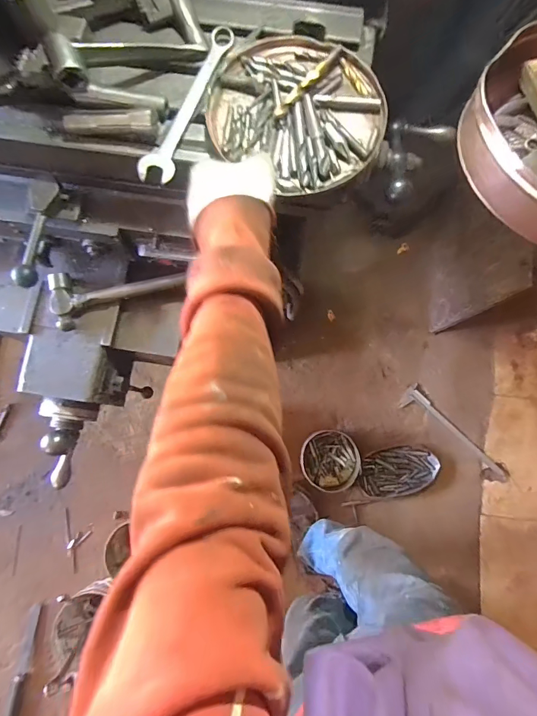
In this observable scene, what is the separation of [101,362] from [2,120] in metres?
0.323

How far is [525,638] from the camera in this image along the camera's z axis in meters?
1.072

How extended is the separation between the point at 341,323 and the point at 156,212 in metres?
0.954

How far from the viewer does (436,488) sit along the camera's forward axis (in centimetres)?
121.7

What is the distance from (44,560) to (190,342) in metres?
1.342

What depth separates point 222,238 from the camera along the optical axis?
0.318 meters

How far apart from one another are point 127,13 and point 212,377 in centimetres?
47.6

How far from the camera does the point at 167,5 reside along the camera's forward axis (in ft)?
1.460

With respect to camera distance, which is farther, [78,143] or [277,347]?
[277,347]

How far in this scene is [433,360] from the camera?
1.267 meters

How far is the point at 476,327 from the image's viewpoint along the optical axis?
1.234 metres

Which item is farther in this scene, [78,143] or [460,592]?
[460,592]

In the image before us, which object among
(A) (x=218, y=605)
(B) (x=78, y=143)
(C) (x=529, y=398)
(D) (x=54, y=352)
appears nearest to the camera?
(A) (x=218, y=605)

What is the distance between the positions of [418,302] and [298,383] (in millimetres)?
501

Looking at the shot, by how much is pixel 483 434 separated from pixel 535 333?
1.222ft

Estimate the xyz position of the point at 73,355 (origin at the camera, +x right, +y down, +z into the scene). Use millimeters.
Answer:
(-303, -4, 584)

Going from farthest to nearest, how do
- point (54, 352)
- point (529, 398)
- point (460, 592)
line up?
1. point (529, 398)
2. point (460, 592)
3. point (54, 352)

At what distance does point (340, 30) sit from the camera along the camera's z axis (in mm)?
466

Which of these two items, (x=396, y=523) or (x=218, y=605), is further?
(x=396, y=523)

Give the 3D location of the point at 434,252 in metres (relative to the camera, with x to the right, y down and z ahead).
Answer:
(0.563, -0.359, 1.277)

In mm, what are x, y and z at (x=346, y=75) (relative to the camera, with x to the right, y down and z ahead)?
(92, -335, 447)

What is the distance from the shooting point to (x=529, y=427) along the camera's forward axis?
1.235 meters

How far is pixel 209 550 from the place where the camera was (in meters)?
0.189
